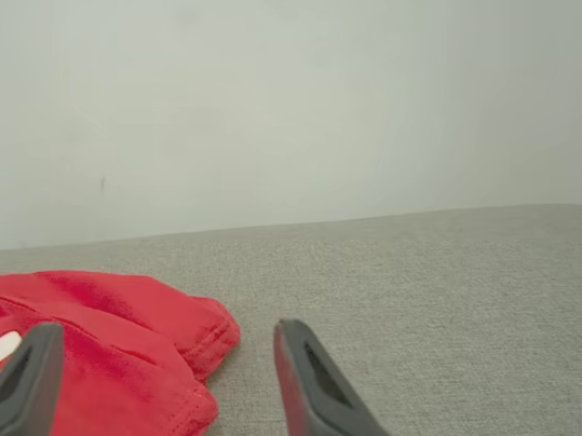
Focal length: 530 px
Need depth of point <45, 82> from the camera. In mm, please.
561mm
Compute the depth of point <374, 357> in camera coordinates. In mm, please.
296mm
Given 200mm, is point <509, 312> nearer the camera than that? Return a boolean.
false
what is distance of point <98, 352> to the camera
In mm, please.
226mm
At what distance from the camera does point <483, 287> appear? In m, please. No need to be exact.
0.37m
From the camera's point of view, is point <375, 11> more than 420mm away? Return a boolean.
true
